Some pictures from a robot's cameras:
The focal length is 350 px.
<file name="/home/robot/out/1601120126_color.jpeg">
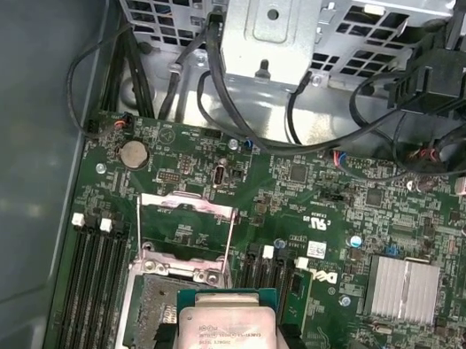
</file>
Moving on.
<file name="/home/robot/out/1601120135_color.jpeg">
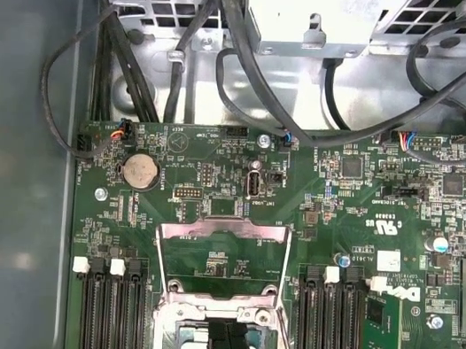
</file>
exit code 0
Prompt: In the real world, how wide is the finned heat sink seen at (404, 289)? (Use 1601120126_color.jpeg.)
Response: In reality, the finned heat sink seen at (404, 289) is 47mm wide.

